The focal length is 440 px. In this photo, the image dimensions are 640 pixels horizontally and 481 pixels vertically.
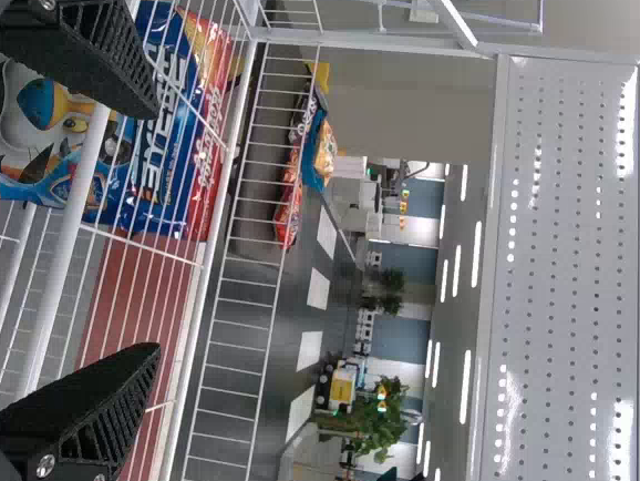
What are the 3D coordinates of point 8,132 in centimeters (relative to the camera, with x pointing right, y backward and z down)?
(-32.6, -46.0, -11.4)

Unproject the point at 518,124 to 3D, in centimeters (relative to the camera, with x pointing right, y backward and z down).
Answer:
(24.9, -53.4, -14.6)

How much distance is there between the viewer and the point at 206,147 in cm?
55.6

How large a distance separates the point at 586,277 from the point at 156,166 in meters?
0.504

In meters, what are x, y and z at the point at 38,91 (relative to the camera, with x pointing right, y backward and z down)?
(-0.297, -0.462, -0.158)

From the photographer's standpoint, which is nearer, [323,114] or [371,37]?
[371,37]

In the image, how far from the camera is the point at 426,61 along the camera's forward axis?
169.8cm

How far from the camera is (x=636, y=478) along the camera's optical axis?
444mm

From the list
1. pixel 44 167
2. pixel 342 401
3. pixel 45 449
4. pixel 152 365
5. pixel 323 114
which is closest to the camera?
pixel 45 449

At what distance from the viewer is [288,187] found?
145.9 centimetres

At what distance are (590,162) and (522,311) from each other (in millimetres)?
202

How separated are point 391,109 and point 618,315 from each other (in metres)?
1.576

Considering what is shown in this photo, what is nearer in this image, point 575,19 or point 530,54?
point 530,54

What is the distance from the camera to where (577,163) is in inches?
20.13

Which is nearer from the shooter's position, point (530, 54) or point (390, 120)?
point (530, 54)

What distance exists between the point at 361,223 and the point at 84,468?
25.312ft

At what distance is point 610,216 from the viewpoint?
1.614 ft

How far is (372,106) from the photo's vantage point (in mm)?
1907

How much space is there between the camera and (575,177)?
0.507 meters

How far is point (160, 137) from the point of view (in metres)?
0.498

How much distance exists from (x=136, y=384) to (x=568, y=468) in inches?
19.15

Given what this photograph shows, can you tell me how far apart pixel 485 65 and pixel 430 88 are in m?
0.224

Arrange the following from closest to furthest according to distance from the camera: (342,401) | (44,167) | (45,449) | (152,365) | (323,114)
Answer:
1. (45,449)
2. (152,365)
3. (44,167)
4. (323,114)
5. (342,401)
